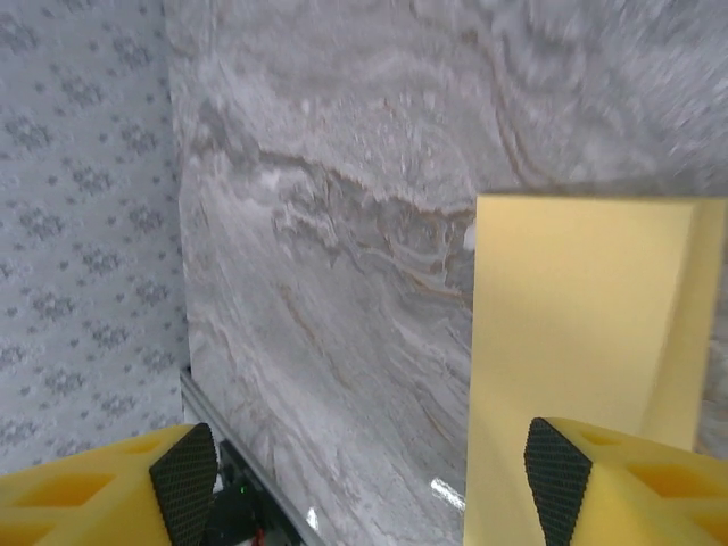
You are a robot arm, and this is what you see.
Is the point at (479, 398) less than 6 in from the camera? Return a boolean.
False
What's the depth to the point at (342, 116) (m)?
It's about 0.287 m away.
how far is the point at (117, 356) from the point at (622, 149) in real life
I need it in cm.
Somewhere around 72.7 cm.
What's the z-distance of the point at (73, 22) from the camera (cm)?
Roughly 56.8 cm.
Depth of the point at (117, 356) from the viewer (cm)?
Somewhere near 68.0 cm.
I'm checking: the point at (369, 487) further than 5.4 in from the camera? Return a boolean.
True
